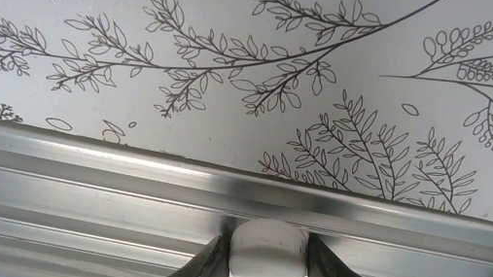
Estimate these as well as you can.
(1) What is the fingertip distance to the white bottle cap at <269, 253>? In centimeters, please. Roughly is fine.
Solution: 1
